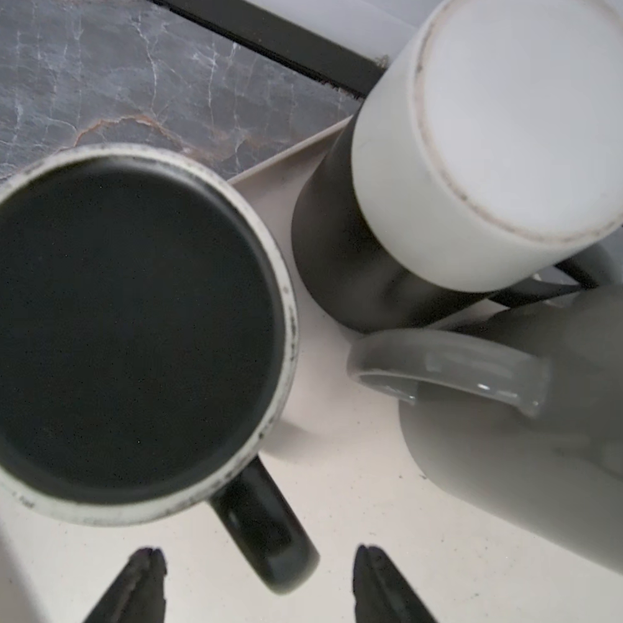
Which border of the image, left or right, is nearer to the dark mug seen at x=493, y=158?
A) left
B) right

B

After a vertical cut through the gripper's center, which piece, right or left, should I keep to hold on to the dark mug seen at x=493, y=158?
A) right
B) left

A

